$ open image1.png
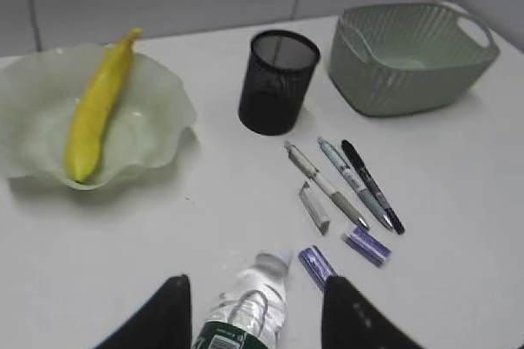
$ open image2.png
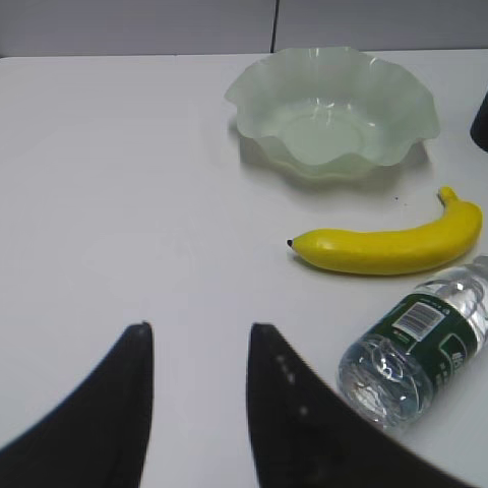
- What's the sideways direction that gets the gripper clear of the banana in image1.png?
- Right
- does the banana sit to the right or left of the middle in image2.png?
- Right
